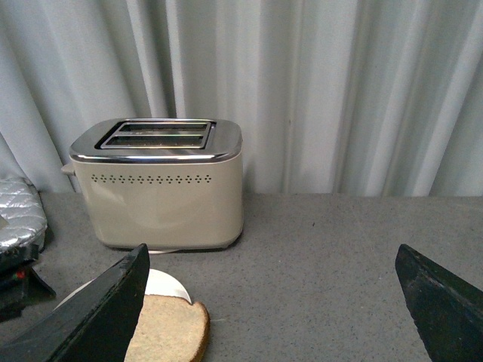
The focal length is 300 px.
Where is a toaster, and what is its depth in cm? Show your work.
Location: (160, 179)
Endpoints: (79, 184), (241, 184)
Size in the image = 241 - 79 = 162 px
Physical size ≈ 23.4 cm
Distance from the camera = focal length * physical size / size in the image = 300 * 23.4 / 162 = 43.3 cm
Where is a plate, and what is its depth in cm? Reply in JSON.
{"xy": [161, 284], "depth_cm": 42.2}
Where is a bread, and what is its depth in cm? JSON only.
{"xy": [173, 327], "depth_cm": 34.9}
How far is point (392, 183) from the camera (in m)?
0.662
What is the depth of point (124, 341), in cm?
8.3
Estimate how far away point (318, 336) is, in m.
0.368
